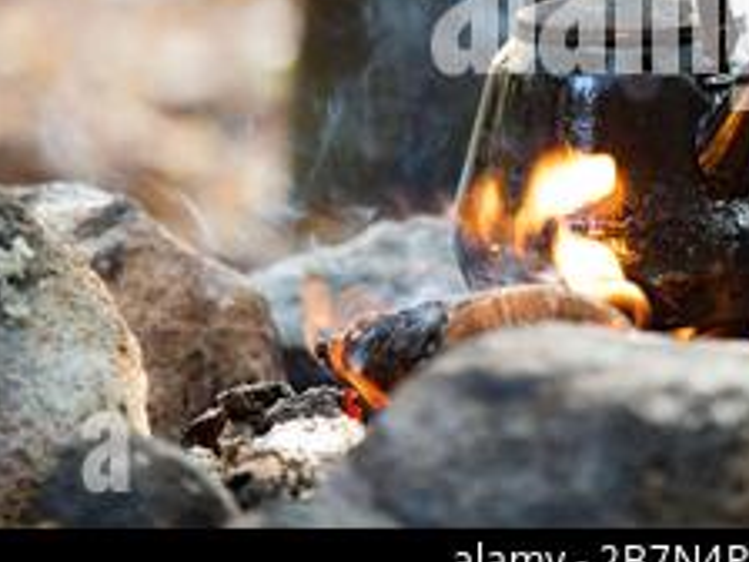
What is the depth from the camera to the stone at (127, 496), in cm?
251.6
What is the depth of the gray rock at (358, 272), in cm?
390.0
